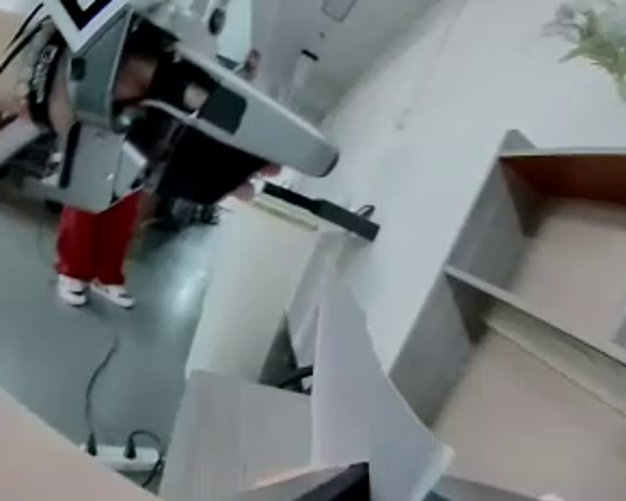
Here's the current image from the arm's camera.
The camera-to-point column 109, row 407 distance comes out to 87 centimeters.
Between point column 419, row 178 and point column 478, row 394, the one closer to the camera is point column 478, row 394.
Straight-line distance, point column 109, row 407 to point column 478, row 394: 102 centimeters.
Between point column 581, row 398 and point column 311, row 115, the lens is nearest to point column 581, row 398.
